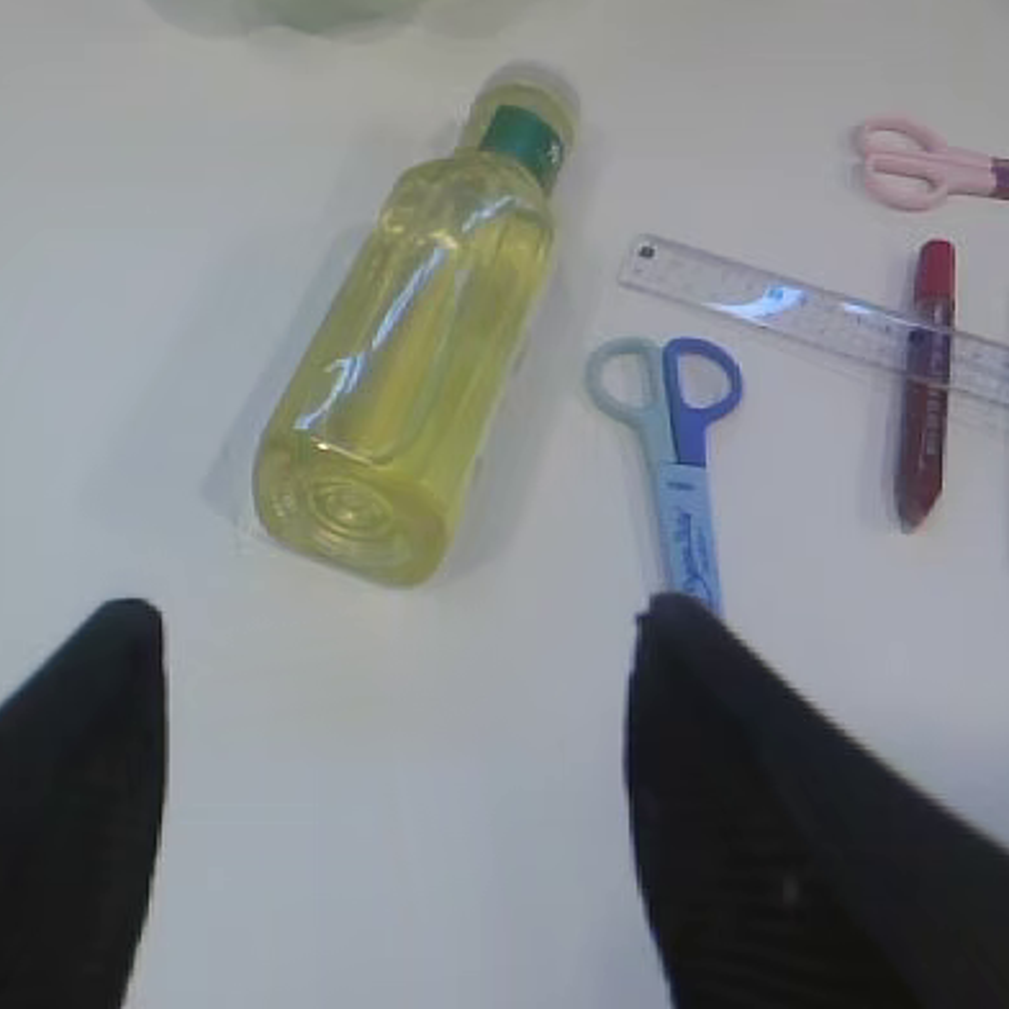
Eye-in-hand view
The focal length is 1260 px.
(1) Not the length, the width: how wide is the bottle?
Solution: It measures about 5.8 cm.
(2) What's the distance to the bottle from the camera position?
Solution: Estimated at 35.3 cm.
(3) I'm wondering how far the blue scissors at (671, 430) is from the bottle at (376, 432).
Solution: Roughly 12.3 cm.
